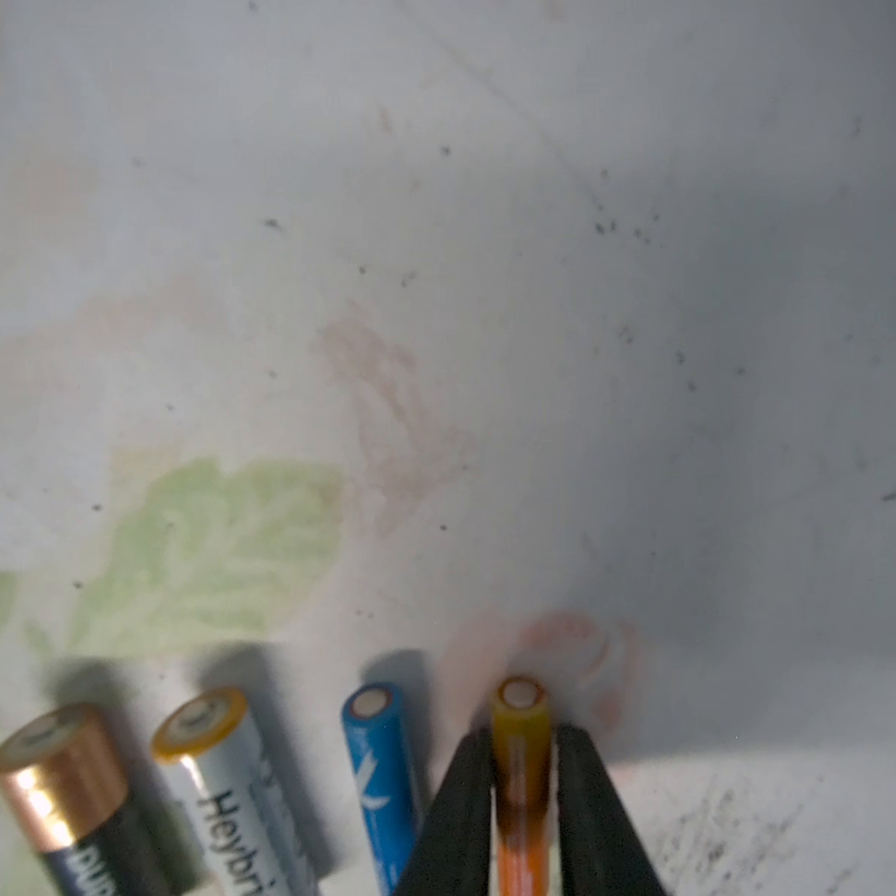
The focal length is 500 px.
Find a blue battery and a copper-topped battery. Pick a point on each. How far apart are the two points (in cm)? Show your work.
Blue battery: pixel (372, 714), depth ≈ 8.5 cm
Copper-topped battery: pixel (54, 767), depth ≈ 8.1 cm
Offset in the image plane ≈ 5.1 cm
Depth offset = 8.5 − 8.1 = 0.4 cm
Distance = √(offset in the image plane² + depth offset²) = √(5.1² + 0.4²) = 5.1 cm
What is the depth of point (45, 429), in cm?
7.6
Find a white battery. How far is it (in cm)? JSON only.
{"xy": [208, 751], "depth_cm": 7.9}
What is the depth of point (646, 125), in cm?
6.7
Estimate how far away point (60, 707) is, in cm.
9.0
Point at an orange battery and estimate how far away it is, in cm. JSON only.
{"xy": [522, 701], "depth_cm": 8.6}
